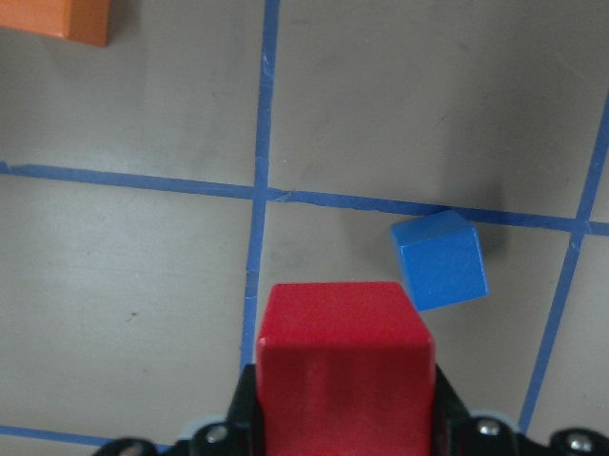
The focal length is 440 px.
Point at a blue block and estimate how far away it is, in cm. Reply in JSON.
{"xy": [439, 251], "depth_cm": 27.9}
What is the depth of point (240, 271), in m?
0.343
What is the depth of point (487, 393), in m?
0.364
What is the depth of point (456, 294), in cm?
28.7
